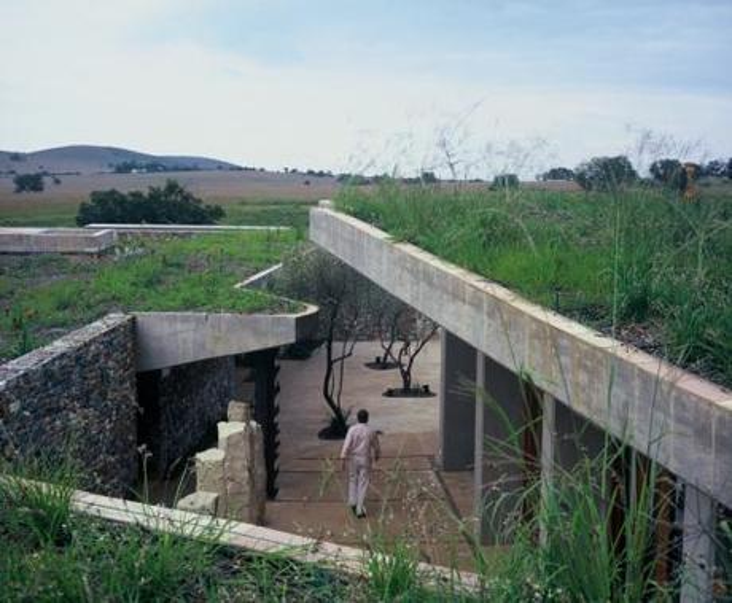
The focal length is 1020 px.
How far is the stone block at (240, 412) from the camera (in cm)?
1238.3
